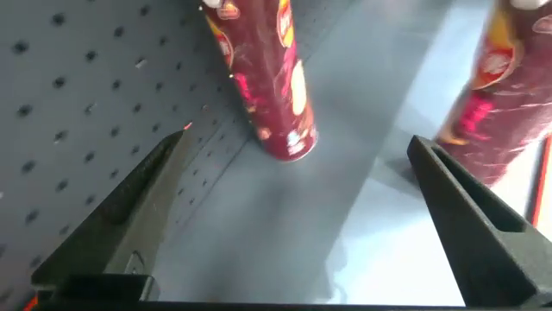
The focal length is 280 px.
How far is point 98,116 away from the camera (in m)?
0.196

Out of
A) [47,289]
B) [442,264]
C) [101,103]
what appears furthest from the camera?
[442,264]

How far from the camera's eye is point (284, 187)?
313mm

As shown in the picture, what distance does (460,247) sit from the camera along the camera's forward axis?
0.091m

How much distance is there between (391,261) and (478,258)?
0.190 metres

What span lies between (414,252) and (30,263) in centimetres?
30.1

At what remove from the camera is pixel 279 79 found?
0.754 ft

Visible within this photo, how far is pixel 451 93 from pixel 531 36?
24.0 centimetres

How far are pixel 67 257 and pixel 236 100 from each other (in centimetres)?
26.1

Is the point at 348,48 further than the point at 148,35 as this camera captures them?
Yes

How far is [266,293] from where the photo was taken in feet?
0.848

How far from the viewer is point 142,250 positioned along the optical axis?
8.5 centimetres

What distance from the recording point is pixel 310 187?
0.307 metres

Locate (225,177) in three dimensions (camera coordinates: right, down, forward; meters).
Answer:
(-0.058, 0.022, 0.332)

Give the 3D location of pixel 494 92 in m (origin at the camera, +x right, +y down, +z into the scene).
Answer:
(0.123, -0.037, 0.159)

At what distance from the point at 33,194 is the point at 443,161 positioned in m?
0.231

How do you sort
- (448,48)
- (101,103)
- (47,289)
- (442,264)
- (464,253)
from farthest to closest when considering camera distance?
(448,48) > (442,264) > (101,103) > (464,253) > (47,289)

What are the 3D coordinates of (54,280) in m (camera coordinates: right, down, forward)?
(-0.050, 0.028, 0.064)

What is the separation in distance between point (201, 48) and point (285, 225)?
186 millimetres

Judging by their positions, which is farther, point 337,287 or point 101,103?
point 337,287

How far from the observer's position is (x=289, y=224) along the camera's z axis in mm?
290

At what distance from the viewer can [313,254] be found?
0.886ft
